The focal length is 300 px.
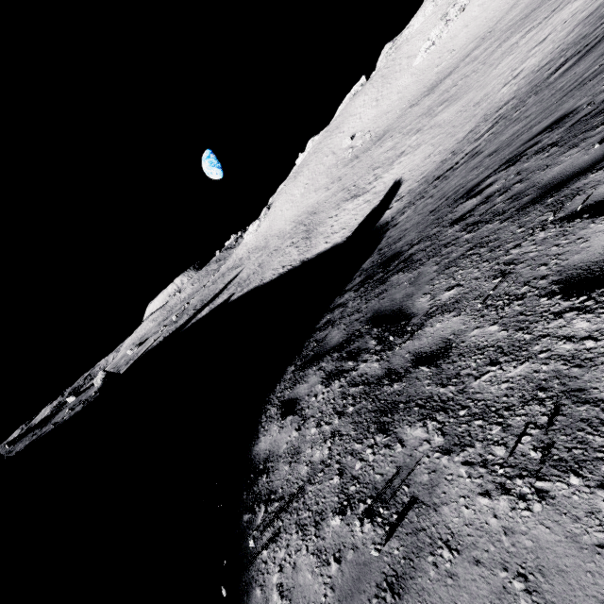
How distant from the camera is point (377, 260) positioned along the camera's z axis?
9.85 m

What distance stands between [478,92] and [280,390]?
110ft

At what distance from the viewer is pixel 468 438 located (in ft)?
6.31

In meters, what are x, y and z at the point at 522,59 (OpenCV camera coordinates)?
(16.03, -17.61, 21.97)

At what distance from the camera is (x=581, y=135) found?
442cm

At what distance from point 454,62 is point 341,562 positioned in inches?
2485

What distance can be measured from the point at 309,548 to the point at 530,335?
2.20 m

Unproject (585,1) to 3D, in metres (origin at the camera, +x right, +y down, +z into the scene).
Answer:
(17.34, -18.38, 18.47)

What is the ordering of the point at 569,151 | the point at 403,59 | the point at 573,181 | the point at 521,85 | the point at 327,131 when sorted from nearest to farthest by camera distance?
the point at 573,181
the point at 569,151
the point at 521,85
the point at 403,59
the point at 327,131

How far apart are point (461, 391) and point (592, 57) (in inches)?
506

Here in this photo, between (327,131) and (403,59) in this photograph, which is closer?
(403,59)

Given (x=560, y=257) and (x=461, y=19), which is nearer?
(x=560, y=257)

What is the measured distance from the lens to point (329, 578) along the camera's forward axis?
1.84 meters

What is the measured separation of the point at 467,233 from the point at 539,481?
410 cm

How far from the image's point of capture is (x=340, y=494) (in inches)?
91.5

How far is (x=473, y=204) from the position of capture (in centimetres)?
598

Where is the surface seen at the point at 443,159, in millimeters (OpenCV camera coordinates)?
(10402, -10472, 22266)

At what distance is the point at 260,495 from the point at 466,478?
2.19m

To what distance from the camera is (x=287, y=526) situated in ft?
8.13

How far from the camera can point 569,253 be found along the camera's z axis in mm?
2545

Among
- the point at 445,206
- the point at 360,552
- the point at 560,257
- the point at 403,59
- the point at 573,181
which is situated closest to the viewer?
the point at 360,552

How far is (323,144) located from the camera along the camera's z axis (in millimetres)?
74500

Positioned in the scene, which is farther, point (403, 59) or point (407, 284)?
point (403, 59)
